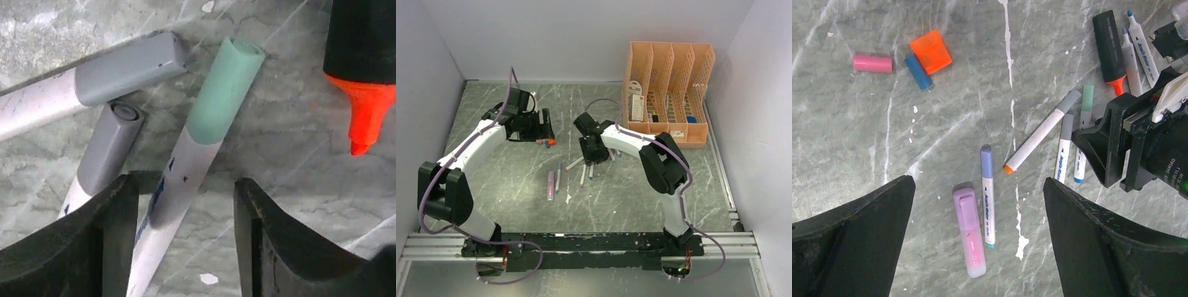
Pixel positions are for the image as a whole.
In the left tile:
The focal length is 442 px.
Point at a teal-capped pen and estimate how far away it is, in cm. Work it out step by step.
Position in the image: (174, 188)
Opposite edges: (167, 166), (201, 182)
Size in the image = sqrt((201 - 167)^2 + (182 - 166)^2) = 38 px
Physical size: about 1.2 cm
Depth = focal length * physical size / size in the image = 442 * 1.2 / 38 = 14.0 cm
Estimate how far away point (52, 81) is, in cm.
12.6
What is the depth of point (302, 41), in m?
0.122
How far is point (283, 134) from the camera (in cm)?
13.9
